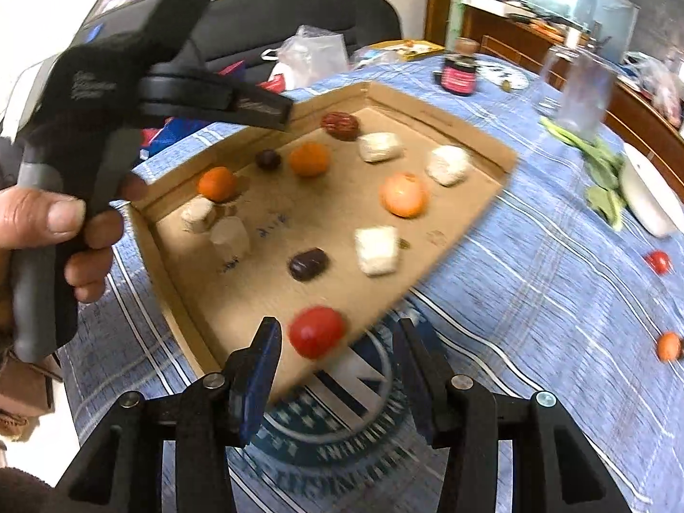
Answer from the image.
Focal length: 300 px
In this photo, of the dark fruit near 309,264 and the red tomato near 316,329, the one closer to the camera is the red tomato.
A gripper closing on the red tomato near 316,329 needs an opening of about 31 millimetres.
